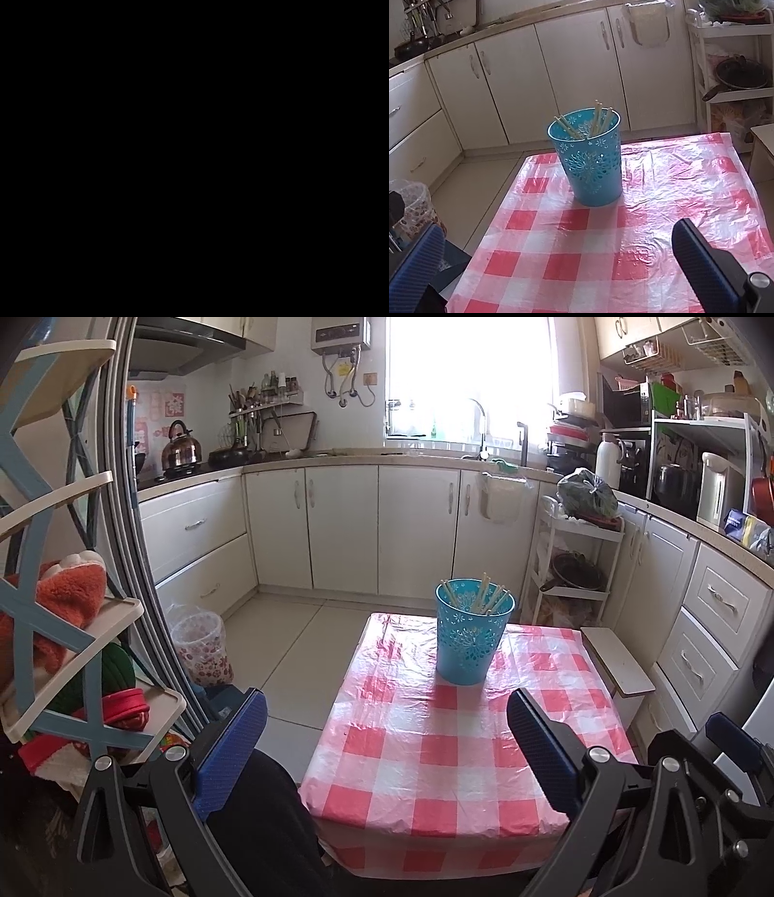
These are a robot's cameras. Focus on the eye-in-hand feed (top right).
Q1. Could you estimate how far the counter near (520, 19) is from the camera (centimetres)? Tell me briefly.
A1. In this image, the depth of the counter near (520, 19) is roughly 127.1cm.

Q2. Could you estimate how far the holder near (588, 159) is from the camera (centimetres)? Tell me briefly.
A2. In this image, the depth of the holder near (588, 159) is roughly 47.9cm.

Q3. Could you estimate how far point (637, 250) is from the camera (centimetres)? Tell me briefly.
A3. In this image, the depth of point (637, 250) is roughly 43.0cm.

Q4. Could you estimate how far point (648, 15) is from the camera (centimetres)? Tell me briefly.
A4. In this image, the depth of point (648, 15) is roughly 104.4cm.

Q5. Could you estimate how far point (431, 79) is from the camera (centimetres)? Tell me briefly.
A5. In this image, the depth of point (431, 79) is roughly 151.0cm.

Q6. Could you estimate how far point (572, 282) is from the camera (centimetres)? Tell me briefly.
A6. In this image, the depth of point (572, 282) is roughly 40.1cm.

